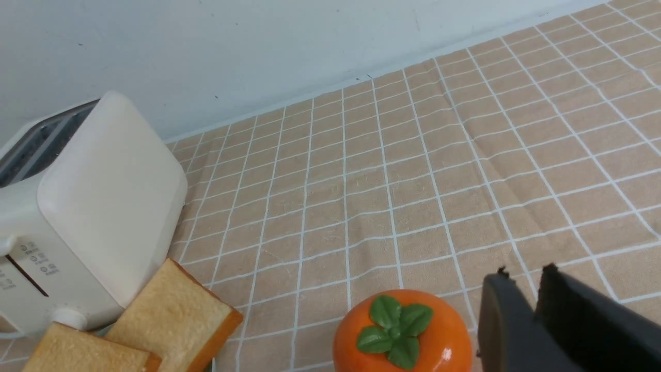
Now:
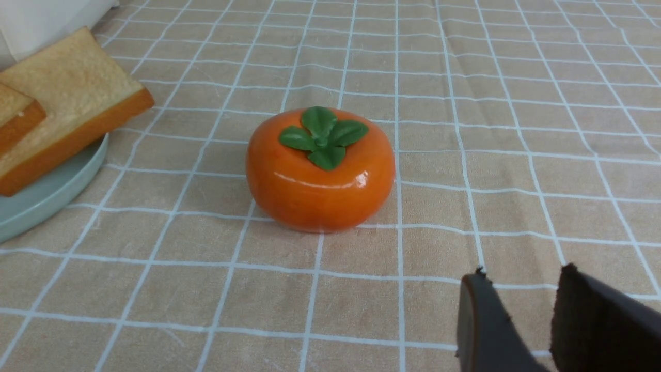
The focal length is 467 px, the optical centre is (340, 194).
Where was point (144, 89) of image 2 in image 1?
[232, 310]
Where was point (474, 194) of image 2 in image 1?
hidden
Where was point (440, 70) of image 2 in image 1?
[477, 181]
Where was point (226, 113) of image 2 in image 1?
[302, 294]
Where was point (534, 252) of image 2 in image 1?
out of view
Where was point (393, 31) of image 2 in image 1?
[422, 150]
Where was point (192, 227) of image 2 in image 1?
out of view
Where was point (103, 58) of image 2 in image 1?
[191, 288]
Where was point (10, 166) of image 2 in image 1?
out of view
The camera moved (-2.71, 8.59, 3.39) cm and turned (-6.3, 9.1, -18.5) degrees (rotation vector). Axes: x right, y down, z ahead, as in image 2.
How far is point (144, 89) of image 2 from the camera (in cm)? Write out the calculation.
Same point in image 1: (232, 310)
Lens distortion: small
Corrected for the turn = (232, 310) rotated by (6.3, -9.1, 18.5) degrees = (129, 209)
Disparity in y = 209 - 89 = 120 px
Pixels from centre = 209 - 194 = 15 px
Depth = (focal length × move down - pixels from centre × move ahead) / disparity = (467 × 8.59 - 15 × 3.39) / 120 = (4011.53 - 50.85) / 120 = 3960.68 / 120 = 33.0 cm
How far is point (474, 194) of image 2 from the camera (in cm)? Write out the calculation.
Same point in image 1: hidden, so can't triangulate
Depth by eye ≈ 32.3 cm
